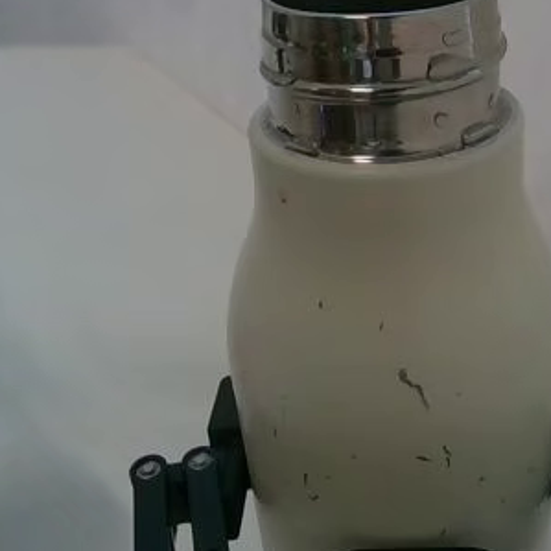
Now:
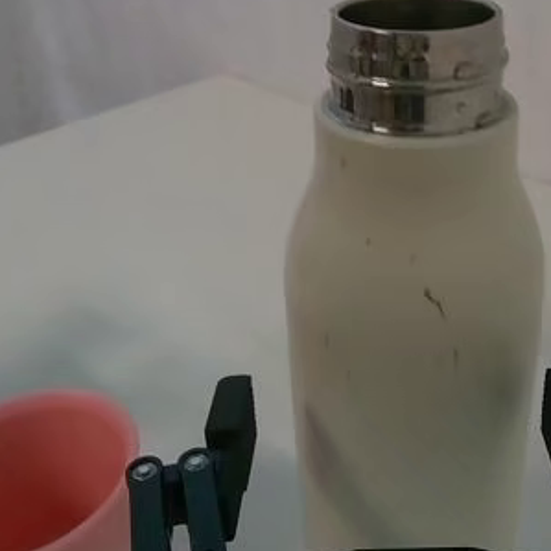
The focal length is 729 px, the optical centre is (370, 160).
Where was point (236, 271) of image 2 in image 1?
[91, 268]
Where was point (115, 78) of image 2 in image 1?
[8, 8]
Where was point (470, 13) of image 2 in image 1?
moved
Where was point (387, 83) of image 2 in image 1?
moved
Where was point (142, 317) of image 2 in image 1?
out of view
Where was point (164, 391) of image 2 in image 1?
out of view
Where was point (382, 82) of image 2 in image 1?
moved
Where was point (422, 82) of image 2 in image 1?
moved
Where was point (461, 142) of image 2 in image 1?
moved
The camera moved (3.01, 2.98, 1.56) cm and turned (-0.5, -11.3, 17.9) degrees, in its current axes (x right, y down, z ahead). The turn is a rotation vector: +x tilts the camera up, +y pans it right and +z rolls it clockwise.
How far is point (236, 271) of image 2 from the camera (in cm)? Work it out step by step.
Same point in image 1: (91, 268)
Lens distortion: small
Corrected for the turn = (91, 268) rotated by (0.5, 11.3, -17.9) degrees = (287, 311)
Disparity in x = 287 − 236 = 51 px
Pixels from centre = 287 − 370 = -83 px
Depth = (focal length × move right − pixels from centre × move ahead) ÷ disparity = (729 × 3.01 − (-83) × 1.56) ÷ 51 = (2194.29 − (-129.48)) ÷ 51 = 2323.77 ÷ 51 = 45.6 cm
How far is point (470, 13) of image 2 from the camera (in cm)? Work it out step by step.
Same point in image 1: it moved, so can't triangulate
Estimated depth ≈ 15.8 cm
